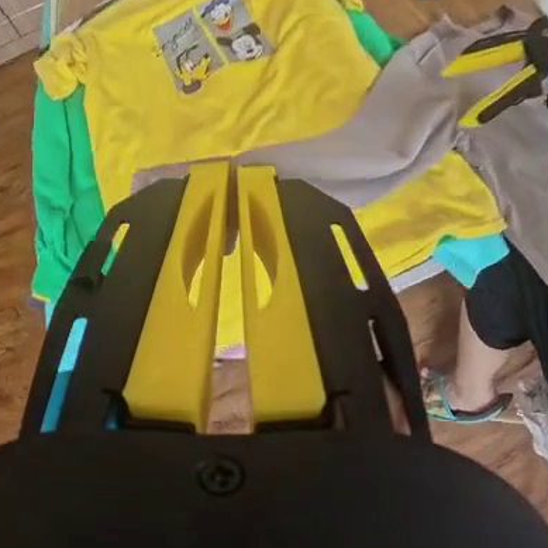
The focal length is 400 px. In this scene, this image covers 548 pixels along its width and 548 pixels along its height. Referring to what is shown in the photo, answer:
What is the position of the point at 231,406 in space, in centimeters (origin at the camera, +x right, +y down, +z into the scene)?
(-10.6, 35.8, 106.2)

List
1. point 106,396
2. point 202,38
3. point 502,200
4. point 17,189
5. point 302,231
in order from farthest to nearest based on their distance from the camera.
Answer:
point 17,189, point 202,38, point 502,200, point 302,231, point 106,396

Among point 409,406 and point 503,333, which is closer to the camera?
point 409,406

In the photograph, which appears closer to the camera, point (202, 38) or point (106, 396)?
point (106, 396)

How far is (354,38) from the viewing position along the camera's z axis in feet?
1.81

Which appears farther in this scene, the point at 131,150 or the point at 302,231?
the point at 131,150

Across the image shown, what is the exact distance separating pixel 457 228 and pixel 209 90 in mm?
415

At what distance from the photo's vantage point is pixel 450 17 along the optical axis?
641mm

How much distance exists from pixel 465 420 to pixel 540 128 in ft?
2.11

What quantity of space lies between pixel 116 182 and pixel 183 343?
525mm

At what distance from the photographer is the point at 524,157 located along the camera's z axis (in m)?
0.52

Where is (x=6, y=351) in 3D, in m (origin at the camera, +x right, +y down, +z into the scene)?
(-0.860, 0.305, 1.143)

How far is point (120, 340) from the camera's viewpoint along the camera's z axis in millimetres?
75

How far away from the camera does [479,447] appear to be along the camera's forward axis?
0.97 metres

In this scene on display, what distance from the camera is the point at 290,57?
569 mm

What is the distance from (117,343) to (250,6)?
28.14 inches

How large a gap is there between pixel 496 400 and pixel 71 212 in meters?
0.91

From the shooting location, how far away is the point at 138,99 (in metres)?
0.59

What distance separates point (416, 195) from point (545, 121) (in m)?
0.28

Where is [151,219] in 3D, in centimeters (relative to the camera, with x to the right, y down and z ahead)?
(-3.1, -1.3, 9.7)

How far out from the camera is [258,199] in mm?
105

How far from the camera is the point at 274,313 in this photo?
0.08 meters

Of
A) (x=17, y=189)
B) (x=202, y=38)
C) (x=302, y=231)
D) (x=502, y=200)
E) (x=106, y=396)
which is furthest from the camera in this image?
(x=17, y=189)
